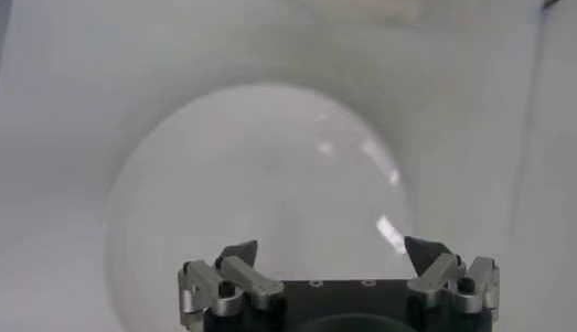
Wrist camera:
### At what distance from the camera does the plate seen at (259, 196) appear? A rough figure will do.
approx. 38 centimetres

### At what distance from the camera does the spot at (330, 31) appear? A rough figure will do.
approx. 40 centimetres

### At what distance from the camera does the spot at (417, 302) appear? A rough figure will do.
approx. 15 centimetres

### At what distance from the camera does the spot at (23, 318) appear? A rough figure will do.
approx. 34 centimetres

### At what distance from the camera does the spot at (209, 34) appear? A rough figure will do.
approx. 37 centimetres

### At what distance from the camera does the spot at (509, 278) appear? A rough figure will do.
approx. 46 centimetres

